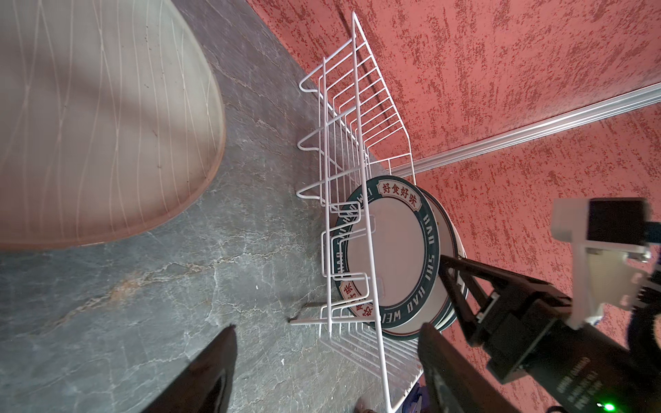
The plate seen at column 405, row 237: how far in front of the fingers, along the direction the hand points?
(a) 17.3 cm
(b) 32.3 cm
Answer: (a)
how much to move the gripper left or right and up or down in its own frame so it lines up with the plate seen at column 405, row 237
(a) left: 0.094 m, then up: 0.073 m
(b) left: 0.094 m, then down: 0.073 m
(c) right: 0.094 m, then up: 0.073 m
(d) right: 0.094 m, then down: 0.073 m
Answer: (d)
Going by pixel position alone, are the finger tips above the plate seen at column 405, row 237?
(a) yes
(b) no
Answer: (b)
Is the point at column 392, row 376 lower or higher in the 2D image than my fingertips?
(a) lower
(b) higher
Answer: (a)
